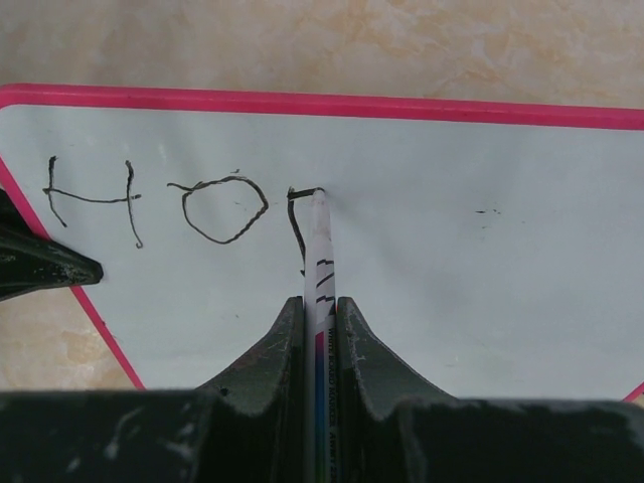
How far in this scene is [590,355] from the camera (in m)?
0.254

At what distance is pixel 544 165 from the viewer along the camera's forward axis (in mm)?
162

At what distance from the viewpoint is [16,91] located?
0.153 meters

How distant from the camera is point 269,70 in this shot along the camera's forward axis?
1.206ft

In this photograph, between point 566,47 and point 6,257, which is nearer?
point 6,257

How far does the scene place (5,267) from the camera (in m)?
0.201

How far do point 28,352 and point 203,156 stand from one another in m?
0.315

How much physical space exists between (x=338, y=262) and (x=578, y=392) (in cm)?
20.9

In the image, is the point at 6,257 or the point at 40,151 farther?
the point at 6,257

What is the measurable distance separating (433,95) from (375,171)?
23.1 cm

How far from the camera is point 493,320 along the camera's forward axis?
234 mm

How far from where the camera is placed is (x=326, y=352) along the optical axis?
0.107 metres

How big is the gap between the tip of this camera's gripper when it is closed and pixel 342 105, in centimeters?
6.9

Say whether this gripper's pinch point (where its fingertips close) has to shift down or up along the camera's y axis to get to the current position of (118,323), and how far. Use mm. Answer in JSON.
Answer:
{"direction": "down", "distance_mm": 26}

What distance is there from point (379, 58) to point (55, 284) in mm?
292

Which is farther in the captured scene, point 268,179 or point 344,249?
point 344,249

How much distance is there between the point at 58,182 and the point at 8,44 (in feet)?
0.932

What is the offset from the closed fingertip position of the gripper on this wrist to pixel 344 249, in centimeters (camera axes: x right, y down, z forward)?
(0.9, -1.8, 5.1)

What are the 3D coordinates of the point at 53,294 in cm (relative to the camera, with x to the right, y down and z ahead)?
(-22.6, 4.5, 37.2)

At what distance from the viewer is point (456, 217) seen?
0.599 ft

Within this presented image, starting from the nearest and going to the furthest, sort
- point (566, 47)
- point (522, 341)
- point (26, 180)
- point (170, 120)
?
point (170, 120), point (26, 180), point (522, 341), point (566, 47)

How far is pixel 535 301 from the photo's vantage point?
0.719 feet

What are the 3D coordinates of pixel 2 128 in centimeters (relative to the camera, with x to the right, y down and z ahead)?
(-11.8, -4.2, 16.3)

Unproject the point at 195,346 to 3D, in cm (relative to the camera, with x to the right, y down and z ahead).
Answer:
(-7.7, 6.5, 26.9)

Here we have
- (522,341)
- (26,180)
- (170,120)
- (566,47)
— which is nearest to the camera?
(170,120)

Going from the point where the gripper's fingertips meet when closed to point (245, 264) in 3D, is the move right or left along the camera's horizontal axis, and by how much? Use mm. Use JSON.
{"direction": "left", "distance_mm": 38}

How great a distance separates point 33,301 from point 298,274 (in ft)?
0.927
